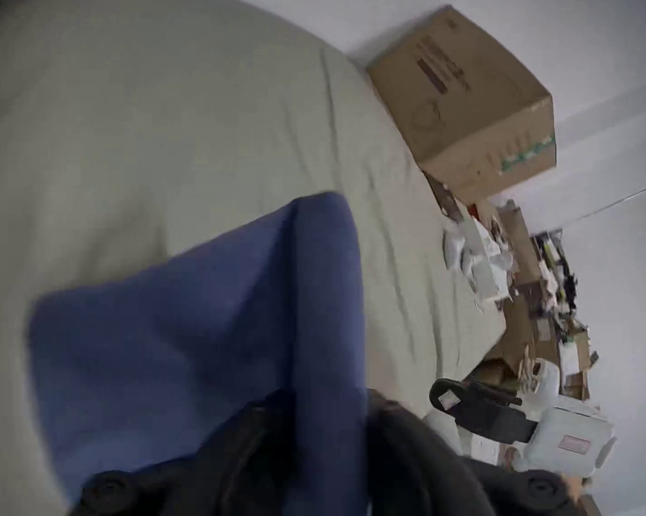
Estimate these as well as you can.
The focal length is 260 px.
The camera depth at point (204,77) is twenty-eight centimetres.
The camera depth at point (406,406) is twenty-nine centimetres.
The camera depth at point (468,179) is eighty-three centimetres.
The camera depth at point (214,180) is twenty-four centimetres.
The camera depth at point (161,95) is twenty-three centimetres.
The camera depth at point (120,198) is seventeen centimetres.
